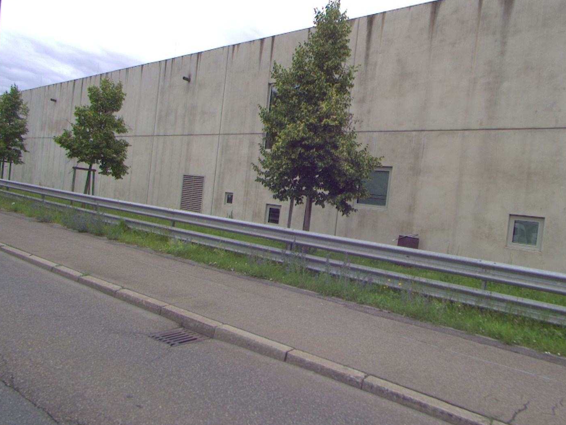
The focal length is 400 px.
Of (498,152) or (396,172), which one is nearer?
(498,152)

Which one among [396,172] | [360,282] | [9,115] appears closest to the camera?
[360,282]

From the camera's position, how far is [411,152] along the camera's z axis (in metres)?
11.6

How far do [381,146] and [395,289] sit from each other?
247 inches

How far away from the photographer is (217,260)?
8.64m

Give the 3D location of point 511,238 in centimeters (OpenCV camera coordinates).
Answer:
(579, 64, 967)

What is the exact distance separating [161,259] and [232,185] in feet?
27.1

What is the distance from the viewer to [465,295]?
630 cm

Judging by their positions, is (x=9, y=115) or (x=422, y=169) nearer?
(x=422, y=169)

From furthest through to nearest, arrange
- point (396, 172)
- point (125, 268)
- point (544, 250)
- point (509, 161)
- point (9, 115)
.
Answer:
point (9, 115), point (396, 172), point (509, 161), point (544, 250), point (125, 268)

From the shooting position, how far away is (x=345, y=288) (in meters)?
6.62

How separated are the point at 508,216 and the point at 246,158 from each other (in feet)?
32.8

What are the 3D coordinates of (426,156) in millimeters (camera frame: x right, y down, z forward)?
(4125, -1536, 11198)

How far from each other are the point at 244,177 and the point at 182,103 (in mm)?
5727

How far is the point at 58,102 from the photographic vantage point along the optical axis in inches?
1160

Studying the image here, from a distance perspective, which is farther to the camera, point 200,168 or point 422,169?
point 200,168

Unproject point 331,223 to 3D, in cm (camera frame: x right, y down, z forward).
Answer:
(165, 37, 1335)

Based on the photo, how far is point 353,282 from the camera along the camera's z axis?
7425mm

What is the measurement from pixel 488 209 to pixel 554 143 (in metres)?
2.13

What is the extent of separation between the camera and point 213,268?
8.25 meters

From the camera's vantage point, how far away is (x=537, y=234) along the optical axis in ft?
30.6

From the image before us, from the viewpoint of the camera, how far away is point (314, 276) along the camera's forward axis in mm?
7943

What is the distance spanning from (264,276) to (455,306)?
3409 mm
